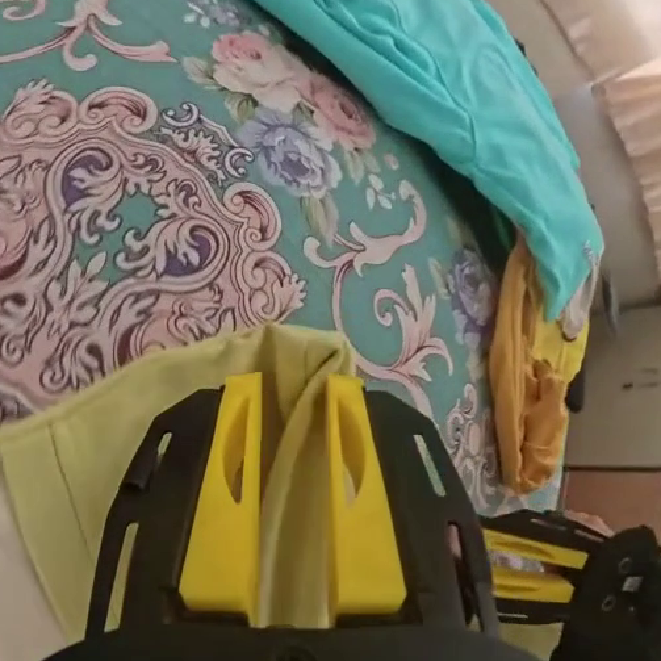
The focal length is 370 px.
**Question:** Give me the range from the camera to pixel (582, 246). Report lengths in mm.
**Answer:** Approx. 446 mm.

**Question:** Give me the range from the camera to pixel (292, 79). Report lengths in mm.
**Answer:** Approx. 289 mm.

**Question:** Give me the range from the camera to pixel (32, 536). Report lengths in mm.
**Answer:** Approx. 100 mm.

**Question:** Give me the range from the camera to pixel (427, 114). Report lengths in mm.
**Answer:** Approx. 342 mm.

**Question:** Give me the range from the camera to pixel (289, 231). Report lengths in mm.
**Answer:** Approx. 246 mm.

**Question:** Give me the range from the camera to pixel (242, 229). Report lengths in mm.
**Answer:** Approx. 220 mm.

